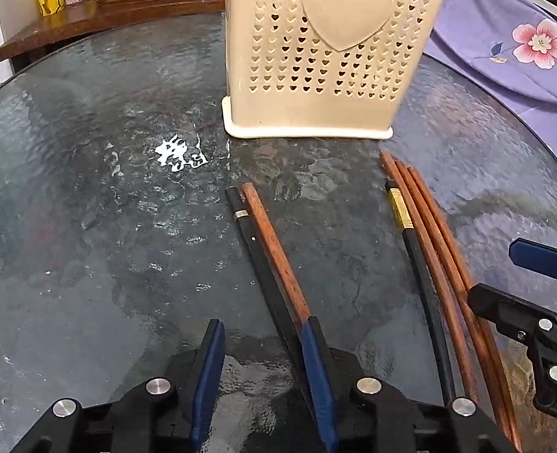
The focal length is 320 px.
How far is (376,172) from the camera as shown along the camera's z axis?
215 mm

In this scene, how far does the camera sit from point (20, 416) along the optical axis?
8.7cm

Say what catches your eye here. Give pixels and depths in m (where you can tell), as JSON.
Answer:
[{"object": "brown chopstick", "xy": [275, 250], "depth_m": 0.153}, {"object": "purple flowered cloth", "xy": [551, 66]}, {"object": "round glass table", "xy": [57, 206]}, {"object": "cream perforated utensil holder", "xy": [328, 40], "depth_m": 0.169}]

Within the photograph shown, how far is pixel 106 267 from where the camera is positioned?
0.144 metres

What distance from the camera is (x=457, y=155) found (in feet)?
0.831

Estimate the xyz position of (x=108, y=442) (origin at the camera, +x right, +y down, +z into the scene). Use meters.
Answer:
(-0.043, 0.055, 0.059)

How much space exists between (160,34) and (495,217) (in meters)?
0.470

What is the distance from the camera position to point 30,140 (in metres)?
0.206

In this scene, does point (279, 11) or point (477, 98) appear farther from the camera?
point (477, 98)

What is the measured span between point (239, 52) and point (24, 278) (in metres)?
0.179

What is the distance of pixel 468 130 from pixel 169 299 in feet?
1.087

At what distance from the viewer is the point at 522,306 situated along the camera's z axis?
111 millimetres

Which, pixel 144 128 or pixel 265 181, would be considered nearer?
pixel 265 181

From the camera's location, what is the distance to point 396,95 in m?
0.212

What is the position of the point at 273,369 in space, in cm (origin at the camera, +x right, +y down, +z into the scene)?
(-0.2, 6.0, 12.4)

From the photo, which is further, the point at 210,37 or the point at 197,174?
the point at 210,37

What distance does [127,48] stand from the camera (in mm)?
342

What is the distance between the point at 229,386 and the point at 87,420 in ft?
0.214
